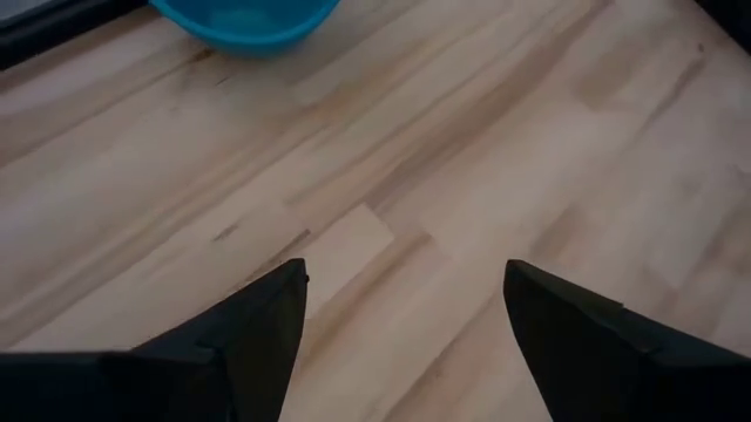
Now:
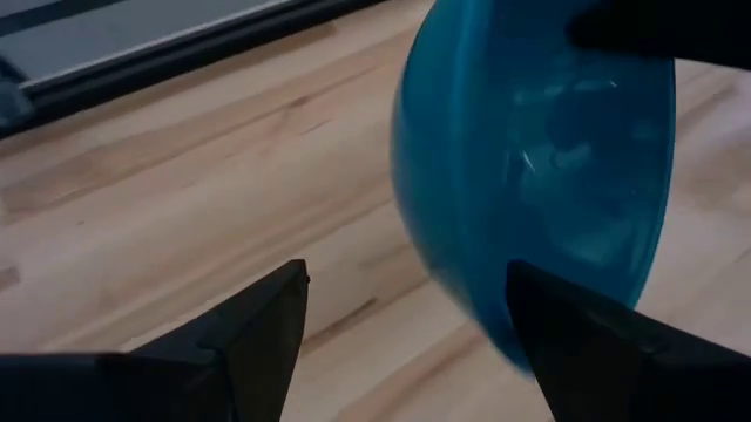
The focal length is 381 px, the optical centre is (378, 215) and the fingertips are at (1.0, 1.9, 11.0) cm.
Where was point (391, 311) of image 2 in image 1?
[324, 237]
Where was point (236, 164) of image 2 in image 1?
[147, 124]
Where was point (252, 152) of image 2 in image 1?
[163, 110]
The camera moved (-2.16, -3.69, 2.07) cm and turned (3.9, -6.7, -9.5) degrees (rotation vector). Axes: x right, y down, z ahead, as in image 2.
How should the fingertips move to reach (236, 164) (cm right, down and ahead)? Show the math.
In image 1: (147, 124)
Lens distortion: small
With the camera's turn undone = (147, 124) rotated by (-3.9, 6.7, 9.5) degrees = (221, 125)
Parallax in y = 125 - 164 = -39 px
Pixels from centre = 125 - 215 = -90 px
Depth = (focal length * move down - pixels from centre * move ahead) / parallax = (381 * (-3.69) - (-90) * 2.07) / (-39) = (-1405.89 - (-186.3)) / (-39) = -1219.59 / (-39) = 31.3 cm
Right of the camera = (x - centre x) * depth / focal length = (236 - 378) * 31.3 / 381 = -11.7 cm
Down from the camera = (y - centre y) * depth / focal length = (164 - 215) * 31.3 / 381 = -4.2 cm
Offset = (right, down, depth) - fingertips = (-11.7, -4.2, 31.3) - (1.0, 1.9, 11.0) = (-12.7, -6.1, 20.3) cm
Between the fingers? no
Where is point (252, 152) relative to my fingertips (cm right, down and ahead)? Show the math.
In image 1: (163, 110)
Lens distortion: small
With the camera's turn undone = (163, 110) rotated by (-3.9, 6.7, 9.5) degrees = (238, 114)
Parallax in y = 114 - 152 = -38 px
Pixels from centre = 114 - 215 = -101 px
Depth = (focal length * move down - pixels from centre * move ahead) / parallax = (381 * (-3.69) - (-101) * 2.07) / (-38) = (-1405.89 - (-209.07)) / (-38) = -1196.82 / (-38) = 31.5 cm
Right of the camera = (x - centre x) * depth / focal length = (252 - 378) * 31.5 / 381 = -10.4 cm
Down from the camera = (y - centre y) * depth / focal length = (152 - 215) * 31.5 / 381 = -5.2 cm
Offset = (right, down, depth) - fingertips = (-10.4, -5.2, 31.5) - (1.0, 1.9, 11.0) = (-11.4, -7.1, 20.5) cm
Between the fingers? no
